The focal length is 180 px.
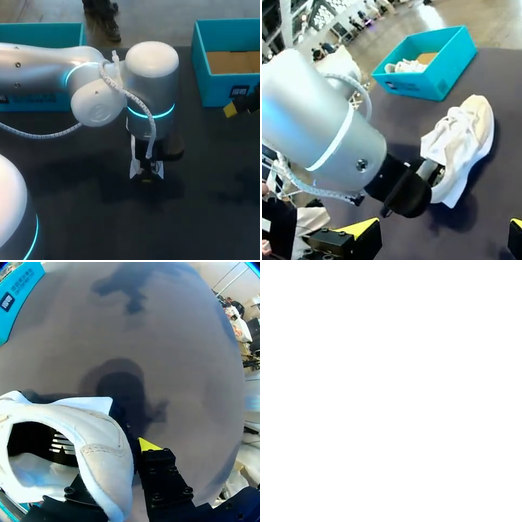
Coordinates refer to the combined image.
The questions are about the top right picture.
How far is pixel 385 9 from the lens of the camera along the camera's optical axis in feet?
20.852

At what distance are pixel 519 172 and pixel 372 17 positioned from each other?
8164mm

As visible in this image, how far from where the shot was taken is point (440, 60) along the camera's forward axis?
562mm

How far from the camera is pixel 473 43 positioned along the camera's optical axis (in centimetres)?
62.7

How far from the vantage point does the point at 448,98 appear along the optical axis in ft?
1.991

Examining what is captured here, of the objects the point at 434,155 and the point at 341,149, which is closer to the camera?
the point at 341,149

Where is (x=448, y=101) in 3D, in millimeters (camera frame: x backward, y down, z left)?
(-597, -102, -192)

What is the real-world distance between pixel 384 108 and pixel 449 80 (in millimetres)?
348

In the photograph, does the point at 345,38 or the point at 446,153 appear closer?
the point at 446,153

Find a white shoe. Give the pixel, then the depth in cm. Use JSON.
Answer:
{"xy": [460, 138], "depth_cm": 36.5}

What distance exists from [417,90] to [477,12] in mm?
3283

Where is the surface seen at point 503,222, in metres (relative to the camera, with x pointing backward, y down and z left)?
(-0.286, 0.195, -0.228)

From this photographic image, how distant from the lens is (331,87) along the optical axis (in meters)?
0.196

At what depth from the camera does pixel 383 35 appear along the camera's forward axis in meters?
4.981

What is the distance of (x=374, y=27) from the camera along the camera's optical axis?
661.9cm

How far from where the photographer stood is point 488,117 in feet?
1.280

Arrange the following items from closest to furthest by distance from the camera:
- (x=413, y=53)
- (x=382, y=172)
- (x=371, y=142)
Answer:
1. (x=371, y=142)
2. (x=382, y=172)
3. (x=413, y=53)

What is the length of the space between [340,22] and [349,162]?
8491 mm
